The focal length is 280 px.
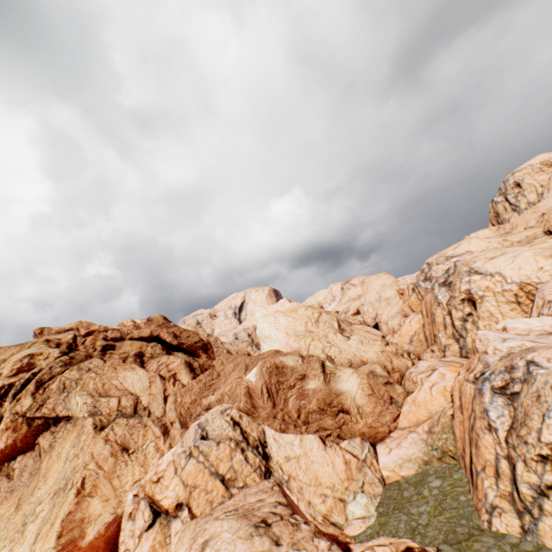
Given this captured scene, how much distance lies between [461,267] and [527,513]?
2971 cm

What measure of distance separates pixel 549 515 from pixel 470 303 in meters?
26.4

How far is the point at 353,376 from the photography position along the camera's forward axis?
30.0m

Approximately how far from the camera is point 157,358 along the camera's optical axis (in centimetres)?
3991

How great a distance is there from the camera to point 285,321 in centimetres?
4178

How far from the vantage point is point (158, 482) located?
932 inches

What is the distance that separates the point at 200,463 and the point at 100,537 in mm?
9798

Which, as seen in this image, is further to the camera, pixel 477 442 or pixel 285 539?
pixel 477 442

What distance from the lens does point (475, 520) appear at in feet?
53.4

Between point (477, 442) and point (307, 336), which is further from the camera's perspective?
point (307, 336)

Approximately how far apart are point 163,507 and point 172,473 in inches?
87.9

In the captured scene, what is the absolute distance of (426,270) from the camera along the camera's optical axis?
56906 mm

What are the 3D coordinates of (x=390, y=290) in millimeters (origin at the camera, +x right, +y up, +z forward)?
(29968, -3732, 72375)

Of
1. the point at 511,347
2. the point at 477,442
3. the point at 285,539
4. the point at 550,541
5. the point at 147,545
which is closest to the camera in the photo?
the point at 285,539

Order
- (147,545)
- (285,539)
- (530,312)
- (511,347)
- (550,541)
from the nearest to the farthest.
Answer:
(285,539) < (550,541) < (511,347) < (147,545) < (530,312)

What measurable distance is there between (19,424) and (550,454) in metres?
41.1

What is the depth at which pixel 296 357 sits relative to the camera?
3117 centimetres

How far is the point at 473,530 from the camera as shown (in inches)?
618

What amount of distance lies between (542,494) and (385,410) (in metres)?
16.0

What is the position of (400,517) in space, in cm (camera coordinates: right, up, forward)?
(869, -1681, 1925)

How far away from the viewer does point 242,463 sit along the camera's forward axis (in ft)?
77.9

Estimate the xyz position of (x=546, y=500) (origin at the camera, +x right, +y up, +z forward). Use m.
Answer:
(12.90, -10.72, 13.17)
